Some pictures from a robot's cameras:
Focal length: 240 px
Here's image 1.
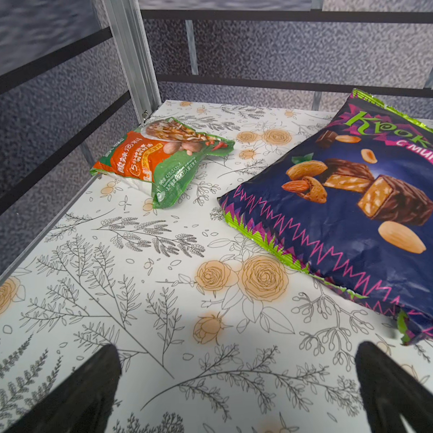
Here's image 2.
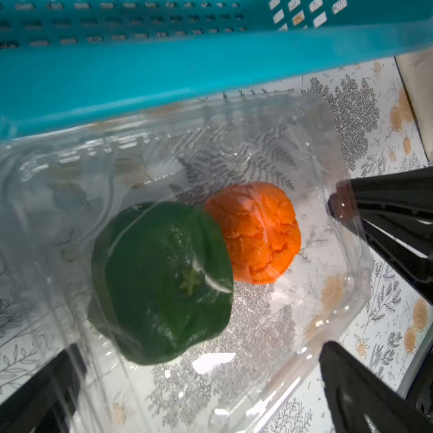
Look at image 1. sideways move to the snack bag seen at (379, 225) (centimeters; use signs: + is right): +9.5
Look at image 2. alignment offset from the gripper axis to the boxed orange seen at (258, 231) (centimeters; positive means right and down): +3.3, -1.8
